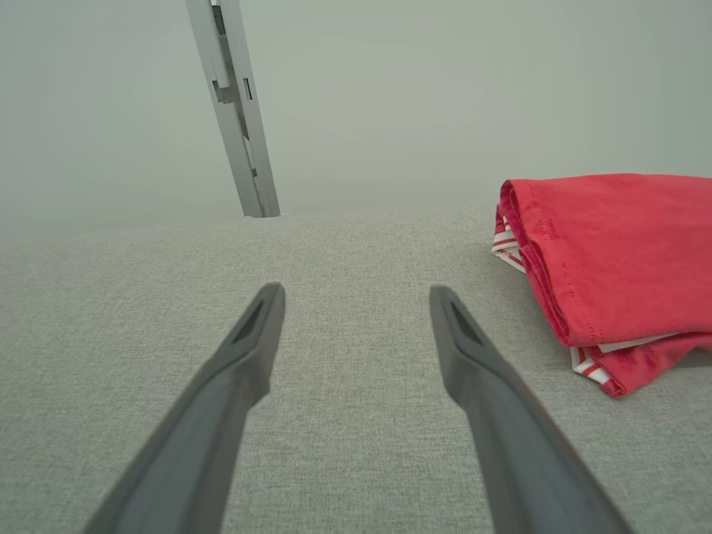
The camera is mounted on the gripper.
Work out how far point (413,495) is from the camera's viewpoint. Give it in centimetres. 17.5 centimetres.
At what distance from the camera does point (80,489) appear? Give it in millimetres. The depth is 182 millimetres.
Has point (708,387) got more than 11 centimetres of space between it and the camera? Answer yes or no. Yes.
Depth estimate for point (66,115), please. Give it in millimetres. 648 millimetres from the camera.
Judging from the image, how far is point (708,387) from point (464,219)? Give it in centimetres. Approximately 24.9 centimetres.
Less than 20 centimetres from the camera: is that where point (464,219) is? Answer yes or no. No.
